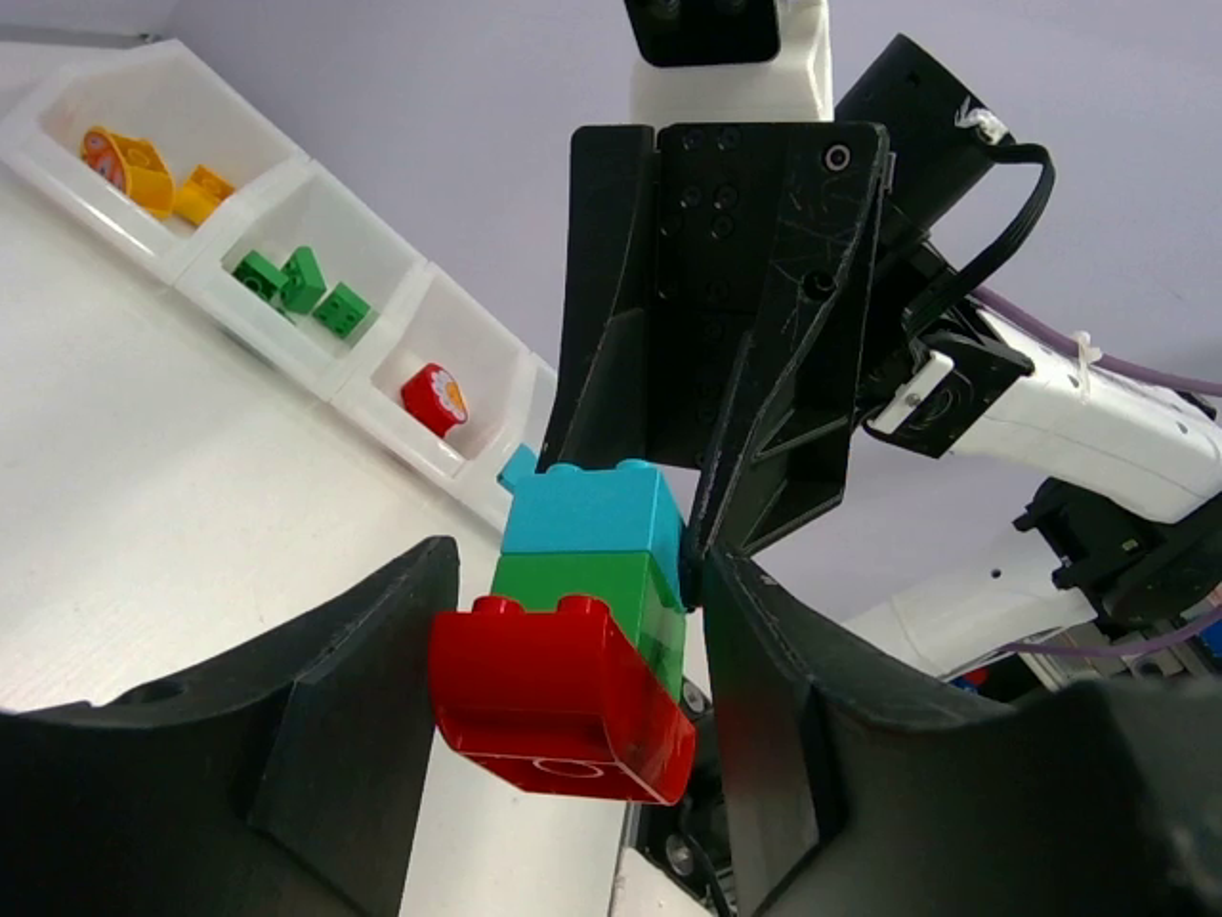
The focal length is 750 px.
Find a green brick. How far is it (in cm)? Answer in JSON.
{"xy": [302, 291], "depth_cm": 56.4}
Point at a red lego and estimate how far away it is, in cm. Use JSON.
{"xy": [545, 698], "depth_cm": 11.2}
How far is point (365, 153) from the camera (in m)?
0.719
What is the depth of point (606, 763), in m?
0.118
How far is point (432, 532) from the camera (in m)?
0.560
